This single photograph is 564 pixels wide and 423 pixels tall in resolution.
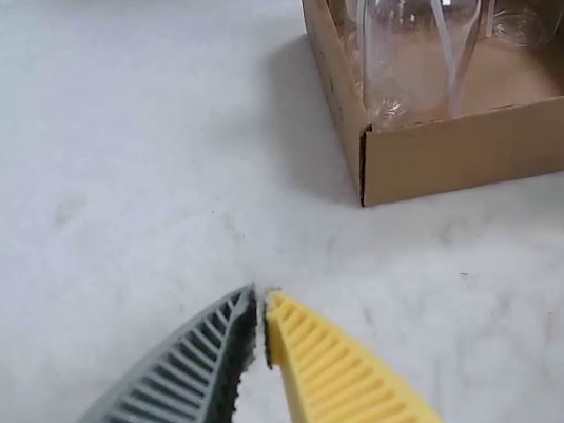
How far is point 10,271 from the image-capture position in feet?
0.754

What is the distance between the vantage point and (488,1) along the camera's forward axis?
311 mm

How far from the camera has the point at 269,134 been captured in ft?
0.895

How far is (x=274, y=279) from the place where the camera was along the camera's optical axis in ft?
0.688

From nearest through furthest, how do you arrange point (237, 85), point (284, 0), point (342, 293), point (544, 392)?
point (544, 392)
point (342, 293)
point (237, 85)
point (284, 0)

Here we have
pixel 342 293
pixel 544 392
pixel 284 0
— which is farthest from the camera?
pixel 284 0

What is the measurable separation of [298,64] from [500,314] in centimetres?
20.1

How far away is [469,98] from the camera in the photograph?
272 millimetres

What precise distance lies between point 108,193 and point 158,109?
7.1 centimetres

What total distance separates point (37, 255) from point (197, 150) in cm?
9.8

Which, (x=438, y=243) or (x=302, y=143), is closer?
(x=438, y=243)

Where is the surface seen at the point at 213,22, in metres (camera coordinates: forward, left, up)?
(0.361, 0.051, 0.141)

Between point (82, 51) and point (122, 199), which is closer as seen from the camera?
point (122, 199)

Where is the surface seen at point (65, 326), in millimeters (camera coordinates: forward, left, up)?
(207, 93, -50)

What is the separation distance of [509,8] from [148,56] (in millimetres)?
244

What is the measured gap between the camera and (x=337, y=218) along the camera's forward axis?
8.95 inches

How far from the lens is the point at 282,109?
0.286 meters

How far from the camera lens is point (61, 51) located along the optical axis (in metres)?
0.359

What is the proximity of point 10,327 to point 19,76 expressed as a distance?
208 mm

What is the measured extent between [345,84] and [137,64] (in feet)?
0.592

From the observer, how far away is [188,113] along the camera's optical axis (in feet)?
0.965

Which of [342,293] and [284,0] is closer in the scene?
[342,293]

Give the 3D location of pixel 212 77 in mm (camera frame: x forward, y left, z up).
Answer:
(316, 46, 88)
